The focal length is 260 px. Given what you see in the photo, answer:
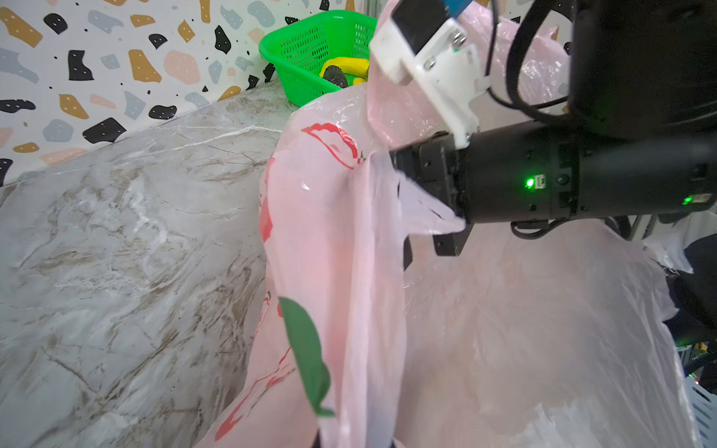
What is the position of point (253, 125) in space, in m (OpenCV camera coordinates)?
(-0.198, -0.172, 0.490)

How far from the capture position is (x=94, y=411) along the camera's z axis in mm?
240

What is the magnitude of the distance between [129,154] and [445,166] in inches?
20.28

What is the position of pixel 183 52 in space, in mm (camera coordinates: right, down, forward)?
(-320, -292, 480)

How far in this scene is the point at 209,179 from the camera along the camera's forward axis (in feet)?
1.34

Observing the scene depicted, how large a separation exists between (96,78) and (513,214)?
60.8cm

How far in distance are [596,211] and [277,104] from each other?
54.0 cm

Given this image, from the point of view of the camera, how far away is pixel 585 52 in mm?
98

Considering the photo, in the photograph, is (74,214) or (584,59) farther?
(74,214)

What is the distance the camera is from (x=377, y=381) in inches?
3.17

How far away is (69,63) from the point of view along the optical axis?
0.39 m

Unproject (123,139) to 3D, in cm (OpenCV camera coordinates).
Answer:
(-43.3, -14.5, 47.8)

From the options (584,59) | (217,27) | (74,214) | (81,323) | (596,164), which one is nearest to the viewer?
(584,59)

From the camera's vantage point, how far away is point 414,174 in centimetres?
15.5

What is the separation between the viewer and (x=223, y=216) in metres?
0.37

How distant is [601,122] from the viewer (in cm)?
10.8

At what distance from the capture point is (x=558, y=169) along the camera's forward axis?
0.428ft

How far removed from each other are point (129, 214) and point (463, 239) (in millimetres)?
436

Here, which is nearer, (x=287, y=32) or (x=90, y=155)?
(x=90, y=155)

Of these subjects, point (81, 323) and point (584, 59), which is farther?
point (81, 323)

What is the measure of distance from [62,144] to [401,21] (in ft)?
1.89

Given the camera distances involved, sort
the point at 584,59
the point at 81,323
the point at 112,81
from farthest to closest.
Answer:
the point at 112,81 > the point at 81,323 > the point at 584,59

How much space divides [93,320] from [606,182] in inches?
18.01
